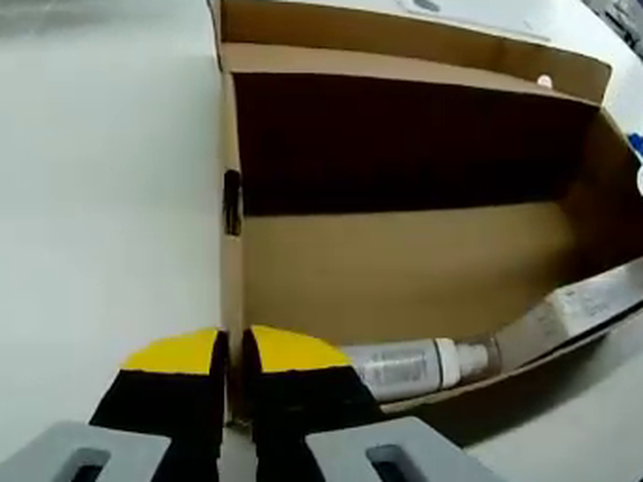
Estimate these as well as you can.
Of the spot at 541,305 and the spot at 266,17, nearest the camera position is the spot at 541,305.
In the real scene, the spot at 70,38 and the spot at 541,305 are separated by 44 centimeters, point to point.
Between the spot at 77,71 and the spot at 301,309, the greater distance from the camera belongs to the spot at 77,71.
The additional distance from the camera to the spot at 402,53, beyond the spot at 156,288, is 13 centimeters.
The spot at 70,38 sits 29 centimeters from the camera.
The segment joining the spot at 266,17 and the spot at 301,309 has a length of 23 centimeters.
